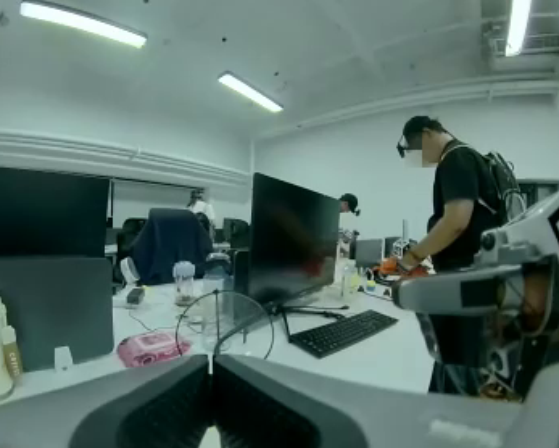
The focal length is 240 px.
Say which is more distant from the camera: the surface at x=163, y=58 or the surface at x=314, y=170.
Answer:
the surface at x=314, y=170
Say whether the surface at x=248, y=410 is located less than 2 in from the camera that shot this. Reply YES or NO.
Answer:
NO
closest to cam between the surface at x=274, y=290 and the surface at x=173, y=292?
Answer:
the surface at x=274, y=290
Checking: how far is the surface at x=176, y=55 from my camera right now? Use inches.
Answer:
100.6 in
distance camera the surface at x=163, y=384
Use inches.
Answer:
2.8 in
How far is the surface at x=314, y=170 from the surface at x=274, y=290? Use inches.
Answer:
135.2 in
